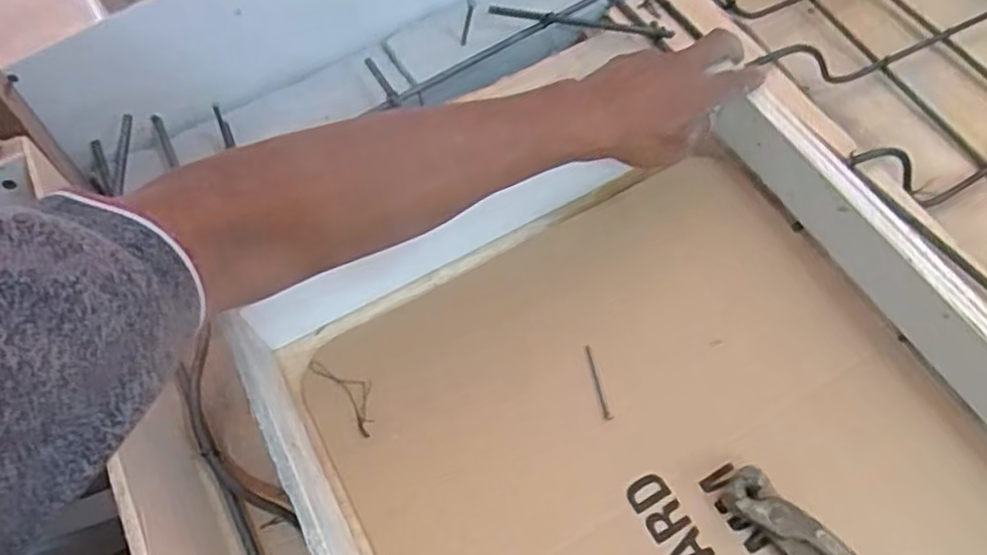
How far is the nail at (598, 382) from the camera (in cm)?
47.4
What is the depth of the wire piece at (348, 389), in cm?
47.0
